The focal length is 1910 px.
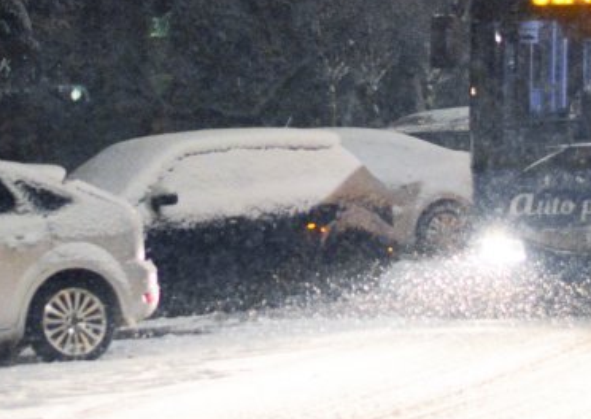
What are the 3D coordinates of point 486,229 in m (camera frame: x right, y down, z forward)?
(1.63, 0.17, 16.42)

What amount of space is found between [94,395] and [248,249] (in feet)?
19.9

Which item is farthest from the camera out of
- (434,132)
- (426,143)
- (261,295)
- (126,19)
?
(126,19)

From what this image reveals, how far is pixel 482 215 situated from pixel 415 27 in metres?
28.4

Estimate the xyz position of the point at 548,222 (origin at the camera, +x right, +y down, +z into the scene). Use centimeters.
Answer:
(213, 11, 1624)

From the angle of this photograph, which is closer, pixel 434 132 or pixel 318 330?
pixel 318 330

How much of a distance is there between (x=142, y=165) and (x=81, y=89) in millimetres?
25835

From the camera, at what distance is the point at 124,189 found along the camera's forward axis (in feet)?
58.3

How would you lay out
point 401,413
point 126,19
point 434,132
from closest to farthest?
1. point 401,413
2. point 434,132
3. point 126,19

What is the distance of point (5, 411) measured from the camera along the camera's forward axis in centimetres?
1144

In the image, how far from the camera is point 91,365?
45.4 feet

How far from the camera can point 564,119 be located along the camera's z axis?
633 inches

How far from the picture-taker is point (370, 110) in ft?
155

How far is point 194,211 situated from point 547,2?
390 centimetres

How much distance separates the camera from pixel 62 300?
562 inches

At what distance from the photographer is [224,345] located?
15.0 meters

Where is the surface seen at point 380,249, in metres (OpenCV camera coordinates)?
(0.84, 0.40, 19.09)

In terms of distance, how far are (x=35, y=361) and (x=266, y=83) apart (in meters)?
28.2

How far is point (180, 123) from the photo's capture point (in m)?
42.2

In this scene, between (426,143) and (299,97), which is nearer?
(426,143)

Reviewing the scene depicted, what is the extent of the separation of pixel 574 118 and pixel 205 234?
12.4 ft

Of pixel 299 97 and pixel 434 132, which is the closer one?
pixel 434 132

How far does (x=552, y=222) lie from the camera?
1624 centimetres
